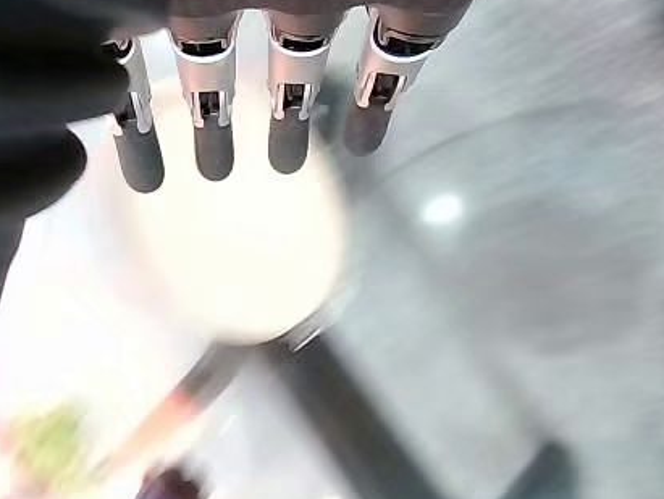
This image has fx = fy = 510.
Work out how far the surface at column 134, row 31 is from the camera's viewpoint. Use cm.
approx. 5.4 cm

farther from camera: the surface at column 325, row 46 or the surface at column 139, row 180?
the surface at column 139, row 180

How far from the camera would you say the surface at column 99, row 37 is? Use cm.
approx. 5.2 cm

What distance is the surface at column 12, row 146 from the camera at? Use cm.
approx. 5.9 cm

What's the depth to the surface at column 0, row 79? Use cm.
approx. 6.0 cm

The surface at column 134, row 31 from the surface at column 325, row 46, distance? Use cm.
approx. 8.5 cm

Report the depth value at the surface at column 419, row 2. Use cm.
approx. 7.8 cm

